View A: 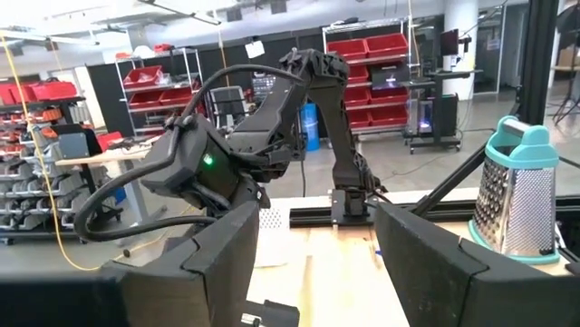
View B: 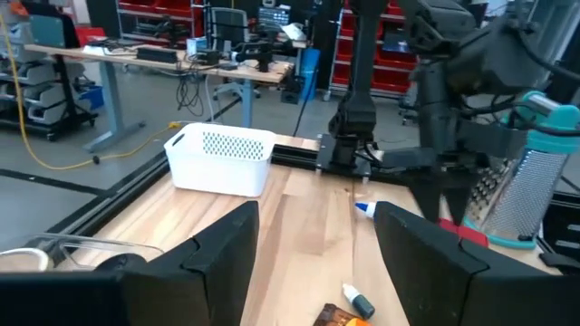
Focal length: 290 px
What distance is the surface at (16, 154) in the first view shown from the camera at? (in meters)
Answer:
2.43 metres
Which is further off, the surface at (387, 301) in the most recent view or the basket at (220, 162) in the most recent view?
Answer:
the basket at (220, 162) in the most recent view
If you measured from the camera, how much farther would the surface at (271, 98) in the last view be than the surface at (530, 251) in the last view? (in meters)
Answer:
3.60 metres
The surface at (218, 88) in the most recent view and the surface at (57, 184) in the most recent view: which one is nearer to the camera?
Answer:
the surface at (57, 184) in the most recent view
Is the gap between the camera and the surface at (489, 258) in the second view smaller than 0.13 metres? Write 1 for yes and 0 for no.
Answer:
1
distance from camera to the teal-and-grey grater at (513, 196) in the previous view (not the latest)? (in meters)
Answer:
0.51 metres
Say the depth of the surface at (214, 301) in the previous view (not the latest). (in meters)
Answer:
0.06 metres
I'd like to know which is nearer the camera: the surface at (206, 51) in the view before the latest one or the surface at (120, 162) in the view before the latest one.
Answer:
the surface at (120, 162) in the view before the latest one
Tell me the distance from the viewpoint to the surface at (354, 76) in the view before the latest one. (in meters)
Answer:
4.08 metres
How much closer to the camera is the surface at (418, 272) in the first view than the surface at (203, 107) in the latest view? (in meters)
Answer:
3.38 metres
